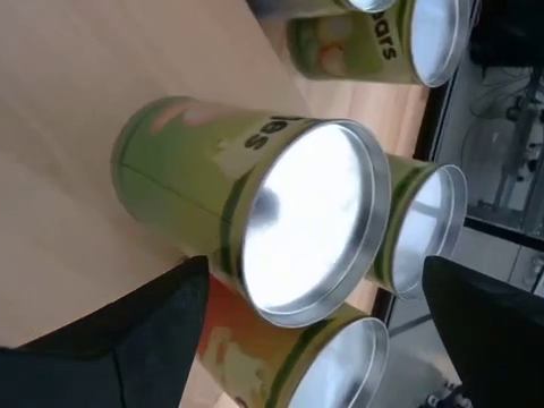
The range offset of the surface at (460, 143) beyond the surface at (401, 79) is 208.2 centimetres.
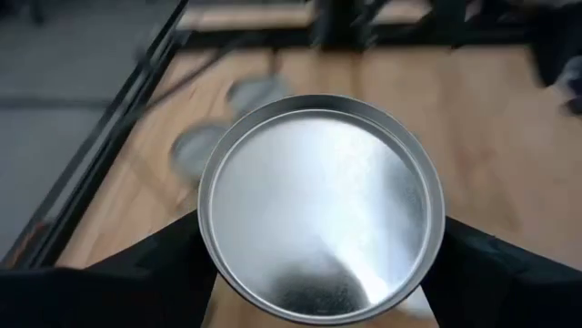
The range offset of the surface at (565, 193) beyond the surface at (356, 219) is 28.2 centimetres.
